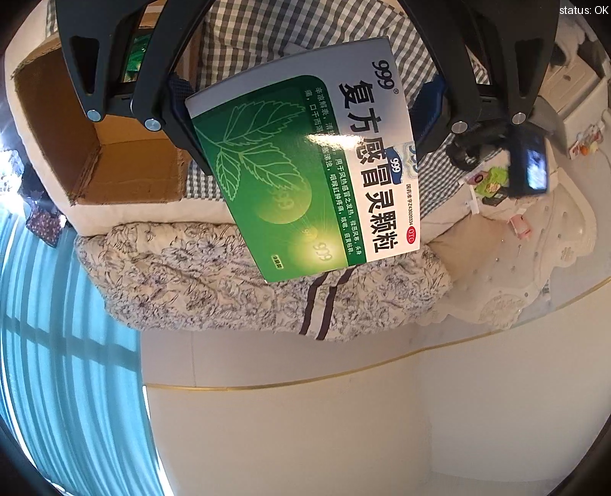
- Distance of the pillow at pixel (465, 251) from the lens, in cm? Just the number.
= 97.1
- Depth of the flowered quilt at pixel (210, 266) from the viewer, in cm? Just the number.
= 74.4
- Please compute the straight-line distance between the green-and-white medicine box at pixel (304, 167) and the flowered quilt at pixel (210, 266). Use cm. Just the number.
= 74.3
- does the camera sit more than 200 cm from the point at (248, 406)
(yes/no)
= no
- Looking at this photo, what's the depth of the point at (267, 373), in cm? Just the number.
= 123.0
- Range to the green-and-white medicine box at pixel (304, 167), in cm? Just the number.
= 8.4
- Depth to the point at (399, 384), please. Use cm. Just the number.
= 148.8
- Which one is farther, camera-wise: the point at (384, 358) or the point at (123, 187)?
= point at (384, 358)
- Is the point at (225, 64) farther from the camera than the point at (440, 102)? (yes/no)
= yes
